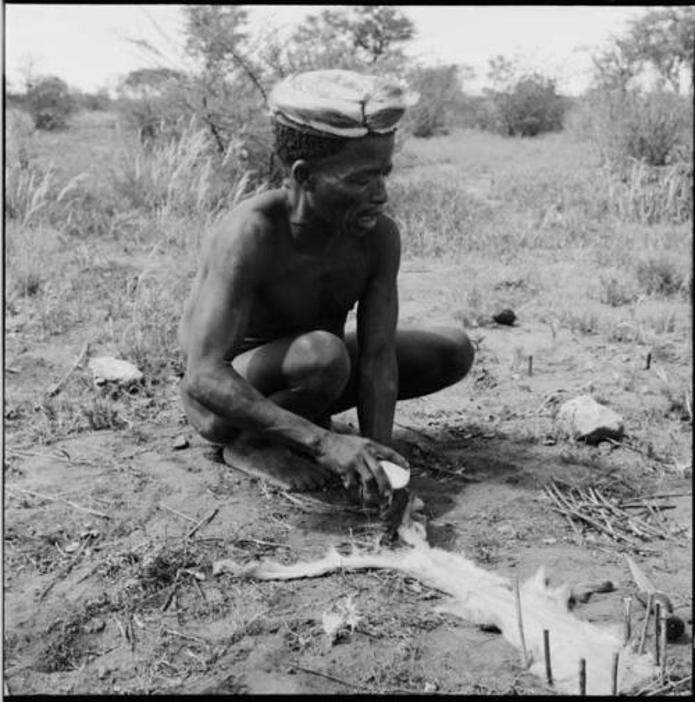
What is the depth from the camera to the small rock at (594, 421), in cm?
359.8
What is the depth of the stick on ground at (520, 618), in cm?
216.2
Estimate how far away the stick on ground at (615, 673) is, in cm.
199.2
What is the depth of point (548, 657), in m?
2.084
